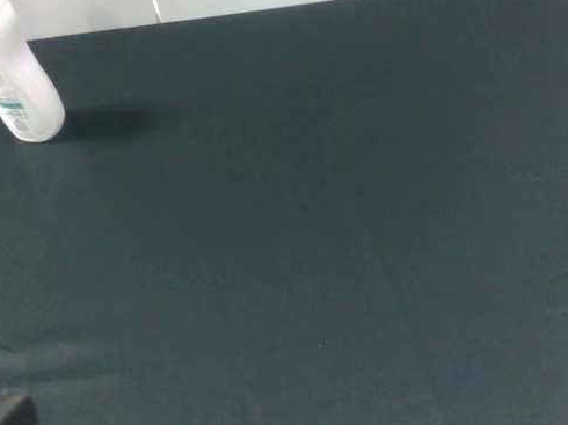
Q1. Along the viewing direction, how far away is the white bottle at pixel column 2, row 70? Roughly is fine. Spell it out.
A1. Five hundred two millimetres

Q2. Tell me the distance between the camera and the surface at column 239, row 66. Roughly is fine. Spell it out.
A2. Six hundred thirteen millimetres

Q3. Please tell me the depth of the surface at column 60, row 286 as seen from the camera. Roughly is fine. Spell it out.
A3. Four hundred sixty-six millimetres

Q4. Which is nearest the camera out of the surface at column 467, row 229 and the surface at column 422, row 5?
A4. The surface at column 467, row 229

Q5. The surface at column 111, row 408 and the white bottle at pixel column 2, row 70: distance? Roughly is fine. Spell it out.
A5. Two hundred fifty-three millimetres

Q6. I want to know how far the surface at column 118, row 41 is from the camera. Roughly is fine. Spell it out.
A6. Six hundred forty-seven millimetres

Q7. Give me the depth of the surface at column 221, row 224. Roughly is fine. Spell it out.
A7. Four hundred ninety-five millimetres

Q8. Estimate how far the surface at column 118, row 41 lies from the surface at column 60, row 286 in the physical scene. Roughly is fine. Spell it out.
A8. Two hundred seventy-three millimetres

